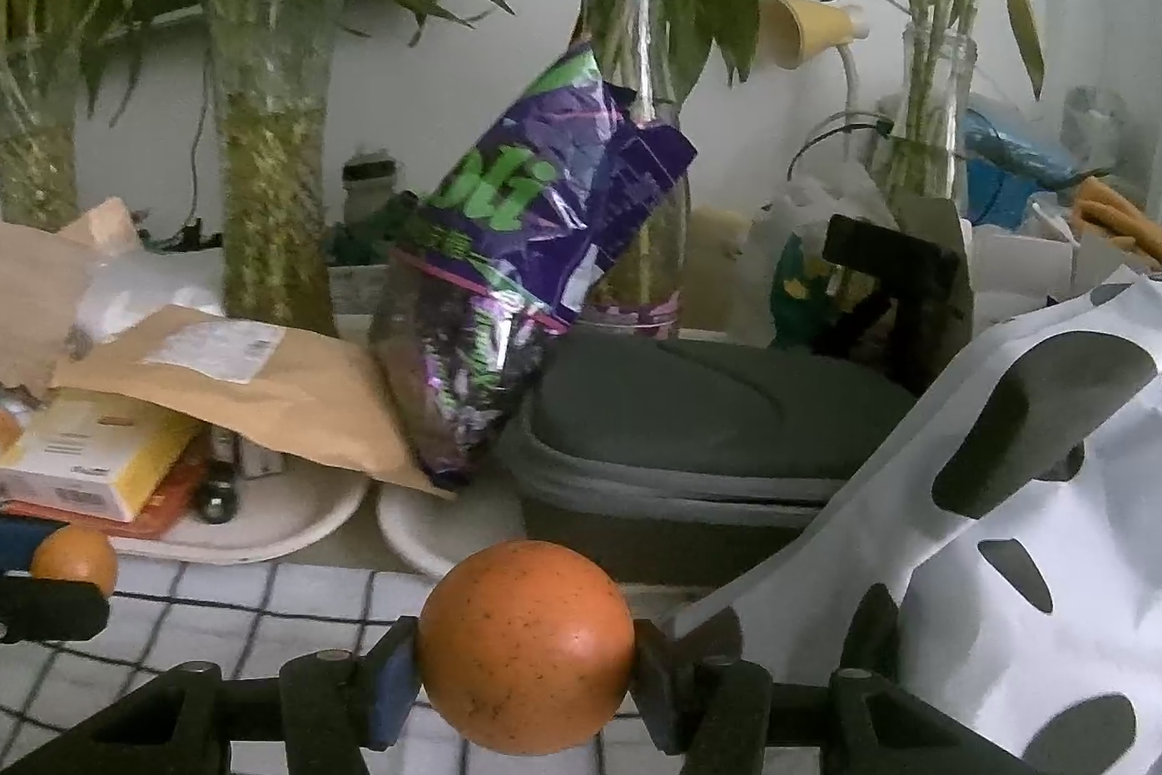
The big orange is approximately 4.3 cm in width.
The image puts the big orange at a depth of 11.2 cm.
